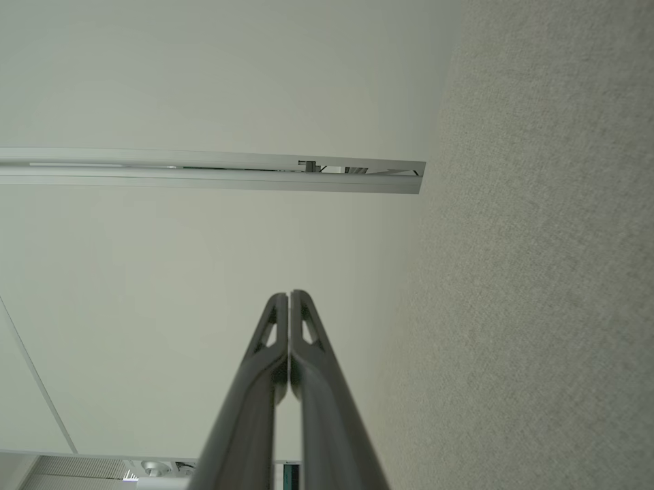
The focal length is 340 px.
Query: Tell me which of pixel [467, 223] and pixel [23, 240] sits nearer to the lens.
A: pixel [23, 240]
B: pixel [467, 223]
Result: B
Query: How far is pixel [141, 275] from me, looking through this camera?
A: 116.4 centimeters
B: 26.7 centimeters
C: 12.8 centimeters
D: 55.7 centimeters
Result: D
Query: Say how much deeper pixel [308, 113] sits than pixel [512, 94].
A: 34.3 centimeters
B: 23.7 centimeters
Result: B
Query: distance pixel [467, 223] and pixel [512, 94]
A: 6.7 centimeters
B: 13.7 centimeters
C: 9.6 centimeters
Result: C
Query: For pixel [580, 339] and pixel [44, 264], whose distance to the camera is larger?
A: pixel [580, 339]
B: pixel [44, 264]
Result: B
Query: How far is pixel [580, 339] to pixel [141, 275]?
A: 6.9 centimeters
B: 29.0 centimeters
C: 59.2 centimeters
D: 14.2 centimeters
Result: C
